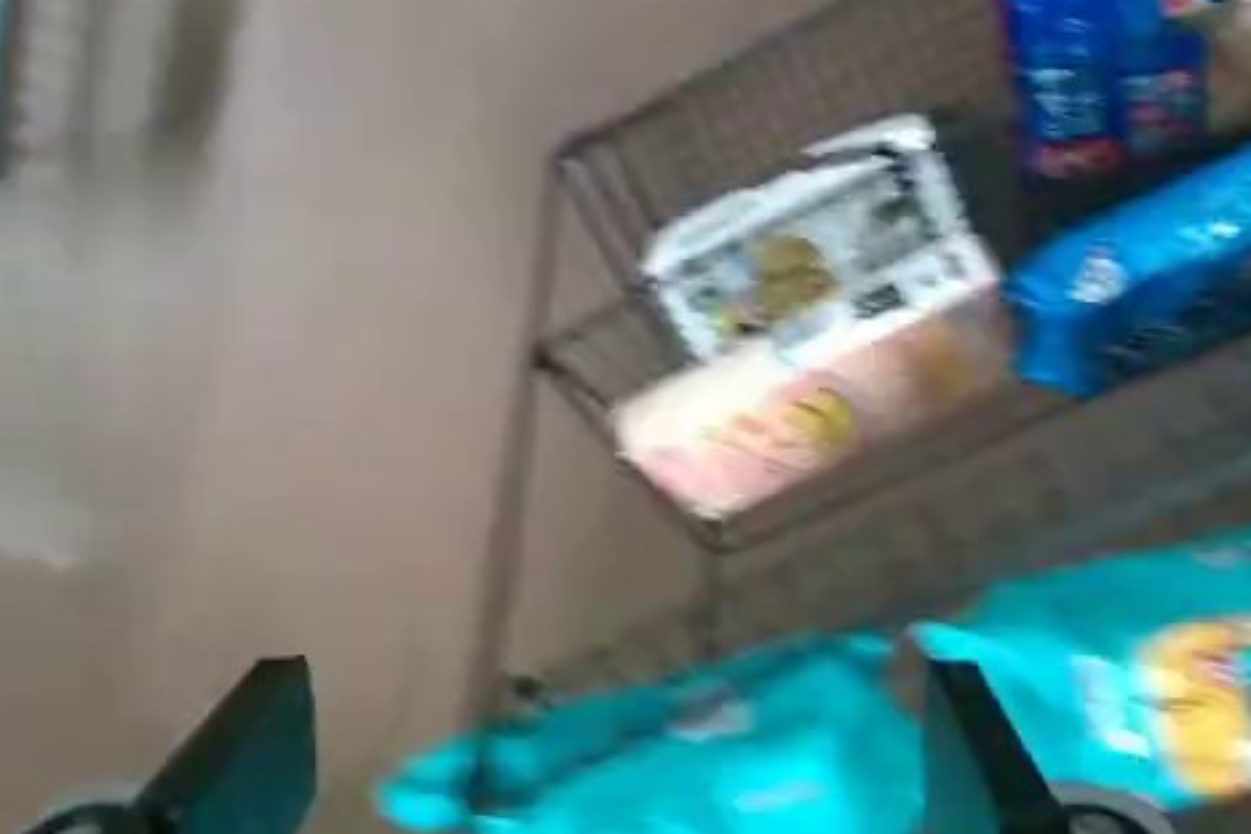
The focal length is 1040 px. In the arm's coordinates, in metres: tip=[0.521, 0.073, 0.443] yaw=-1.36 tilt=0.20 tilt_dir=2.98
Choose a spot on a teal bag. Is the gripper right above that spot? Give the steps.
Teal bag: pixel (682, 797)
Going straight down, the gripper lands at: (728, 171)
Error right in the image ≈ 0.004 m
Error up in the image ≈ -0.071 m
Image right, in the arm's axes = (cos(yaw), sin(yaw)) = (cos(-1.36), sin(-1.36)) = (0.209, -0.978)
Image up, in the arm's axes = (-sin(yaw), cos(yaw)) = (0.978, 0.209)
Move = error right × image right + error up × image up = 0.004 × (0.209, -0.978) + (-0.071) × (0.978, 0.209) = (-0.069, -0.019) m
New position = tip + move = (0.521, 0.073) + (-0.069, -0.019) = (0.452, 0.054) m
Length of the move = √((-0.069)² + (-0.019)²) = 0.072 m
Lined up (within 0.02 m)? 0.072 ≥ 0.02, so no
